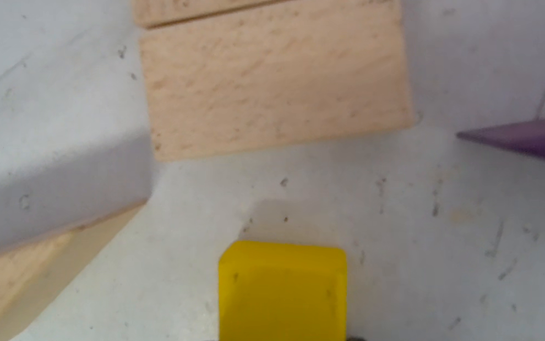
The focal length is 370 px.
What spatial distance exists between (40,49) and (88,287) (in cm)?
6.7

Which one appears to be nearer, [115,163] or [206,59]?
[206,59]

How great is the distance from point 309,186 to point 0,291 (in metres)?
0.07

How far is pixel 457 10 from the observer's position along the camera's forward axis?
86 millimetres

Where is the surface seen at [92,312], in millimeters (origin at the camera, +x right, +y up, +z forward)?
(-54, -39, 115)

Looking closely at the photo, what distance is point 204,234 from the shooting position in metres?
0.10

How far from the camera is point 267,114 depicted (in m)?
0.08

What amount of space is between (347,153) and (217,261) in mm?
45

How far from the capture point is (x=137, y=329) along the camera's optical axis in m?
0.11

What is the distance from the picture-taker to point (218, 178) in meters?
0.10

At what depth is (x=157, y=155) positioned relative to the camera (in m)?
0.09

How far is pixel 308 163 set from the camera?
0.10 m

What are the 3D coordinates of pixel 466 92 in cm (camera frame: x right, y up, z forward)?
(4.7, 1.8, 8.8)

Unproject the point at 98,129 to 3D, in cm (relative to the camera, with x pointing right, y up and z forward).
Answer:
(-5.0, 1.1, 10.7)

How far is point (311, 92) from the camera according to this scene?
0.08m

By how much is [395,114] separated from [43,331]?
12.1 cm

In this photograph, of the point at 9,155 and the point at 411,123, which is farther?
the point at 9,155

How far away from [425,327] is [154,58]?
9.2 centimetres

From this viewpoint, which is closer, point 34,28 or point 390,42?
point 390,42

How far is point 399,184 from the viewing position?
0.09m
